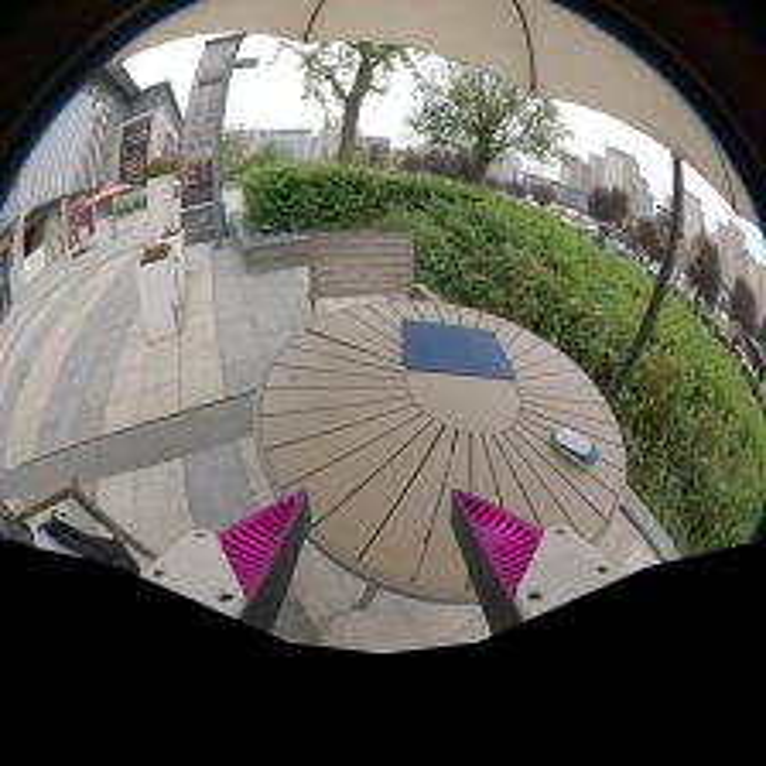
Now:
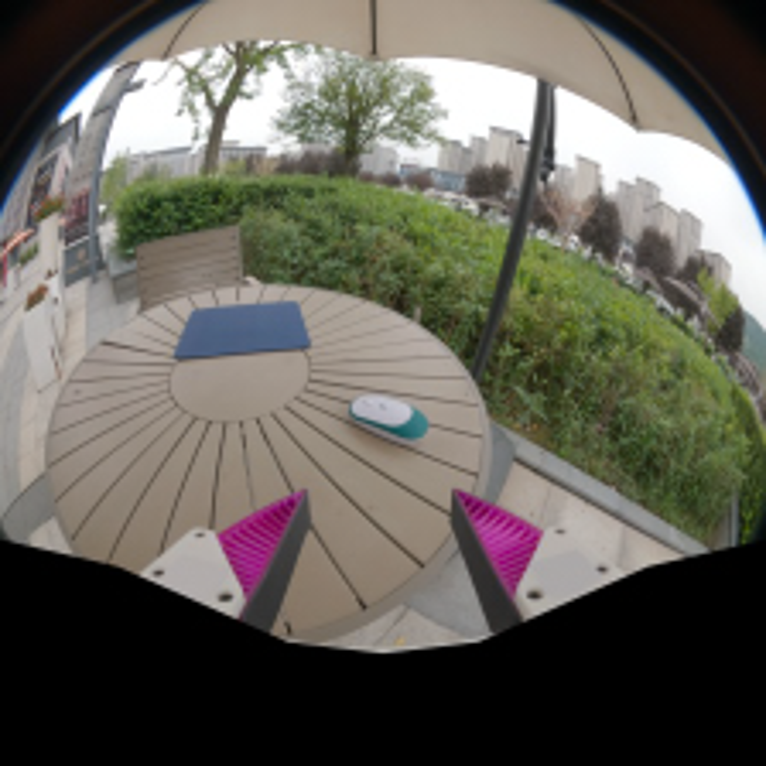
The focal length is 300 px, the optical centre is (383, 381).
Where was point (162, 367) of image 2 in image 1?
[393, 372]
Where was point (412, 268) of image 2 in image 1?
[552, 297]
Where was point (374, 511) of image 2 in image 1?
[567, 509]
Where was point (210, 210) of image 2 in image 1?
[351, 200]
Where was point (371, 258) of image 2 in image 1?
[515, 279]
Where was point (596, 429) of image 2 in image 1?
[674, 481]
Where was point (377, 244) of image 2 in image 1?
[522, 266]
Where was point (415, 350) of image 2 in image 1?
[584, 394]
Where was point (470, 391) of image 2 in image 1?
[616, 435]
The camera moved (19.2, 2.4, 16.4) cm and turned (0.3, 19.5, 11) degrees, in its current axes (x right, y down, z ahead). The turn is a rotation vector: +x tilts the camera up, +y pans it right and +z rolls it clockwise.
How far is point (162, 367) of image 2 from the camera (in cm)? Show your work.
Match in image 1: (393, 372)
Lens distortion: too large to triangulate
Estimated depth ≈ 40.0 cm
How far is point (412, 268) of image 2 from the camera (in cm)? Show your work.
Match in image 1: (552, 297)
Lens distortion: too large to triangulate
Estimated depth ≈ 188.2 cm
